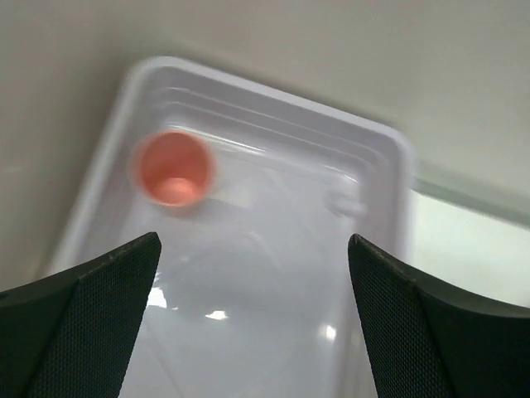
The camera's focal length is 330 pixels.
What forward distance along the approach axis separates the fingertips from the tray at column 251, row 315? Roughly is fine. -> 8 cm
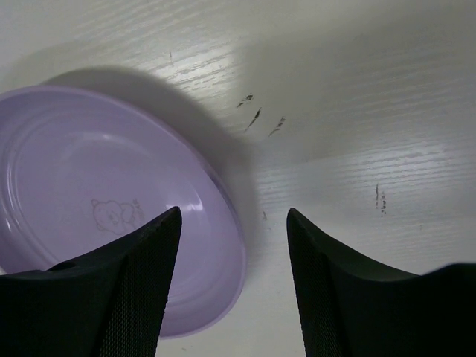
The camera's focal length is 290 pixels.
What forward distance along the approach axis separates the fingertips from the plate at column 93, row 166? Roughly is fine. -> 5 cm
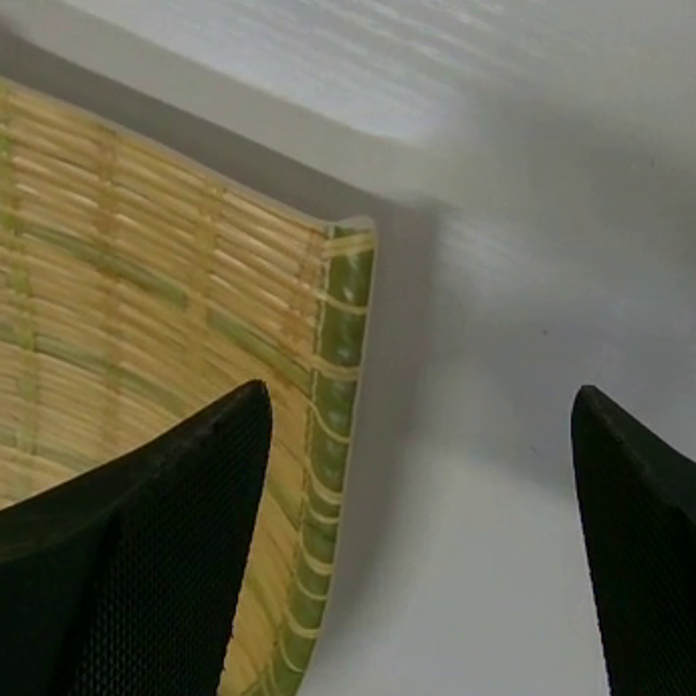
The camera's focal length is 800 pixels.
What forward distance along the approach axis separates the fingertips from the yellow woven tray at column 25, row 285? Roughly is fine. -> 5 cm
